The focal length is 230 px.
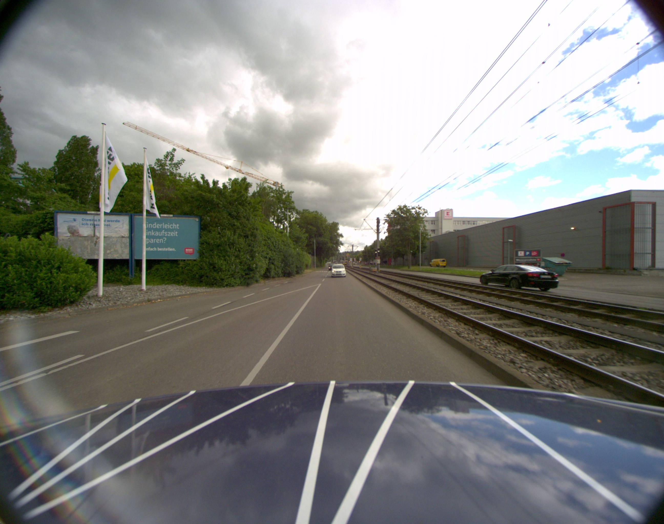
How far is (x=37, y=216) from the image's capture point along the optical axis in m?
13.5

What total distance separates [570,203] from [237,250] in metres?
43.3

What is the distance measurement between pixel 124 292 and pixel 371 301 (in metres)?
12.0

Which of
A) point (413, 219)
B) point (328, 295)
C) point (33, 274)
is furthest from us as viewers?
point (413, 219)

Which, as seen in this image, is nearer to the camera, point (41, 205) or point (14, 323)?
point (14, 323)

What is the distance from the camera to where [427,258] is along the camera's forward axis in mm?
76630

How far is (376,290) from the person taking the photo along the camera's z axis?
482 inches

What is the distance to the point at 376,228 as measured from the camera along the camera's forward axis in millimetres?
30739

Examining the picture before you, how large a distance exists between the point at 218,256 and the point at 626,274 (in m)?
40.8

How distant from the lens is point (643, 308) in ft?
26.5

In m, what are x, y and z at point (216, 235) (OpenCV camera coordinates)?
(-7.31, -1.82, 14.65)

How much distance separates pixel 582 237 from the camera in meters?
30.8

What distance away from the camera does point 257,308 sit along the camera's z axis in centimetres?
915

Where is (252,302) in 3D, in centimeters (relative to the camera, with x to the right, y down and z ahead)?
(-374, 175, 1077)

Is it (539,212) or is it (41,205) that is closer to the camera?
(41,205)

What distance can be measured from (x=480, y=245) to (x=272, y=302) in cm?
5355

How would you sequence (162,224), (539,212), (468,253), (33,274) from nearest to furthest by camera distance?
(33,274) → (162,224) → (539,212) → (468,253)

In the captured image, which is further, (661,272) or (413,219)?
(413,219)

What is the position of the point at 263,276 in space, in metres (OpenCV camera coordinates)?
(-6.36, 1.12, 21.14)

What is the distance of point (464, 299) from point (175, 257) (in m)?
16.1

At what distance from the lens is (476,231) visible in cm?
5190

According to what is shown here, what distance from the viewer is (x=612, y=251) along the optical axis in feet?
89.9

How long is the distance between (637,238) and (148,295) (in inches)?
1789
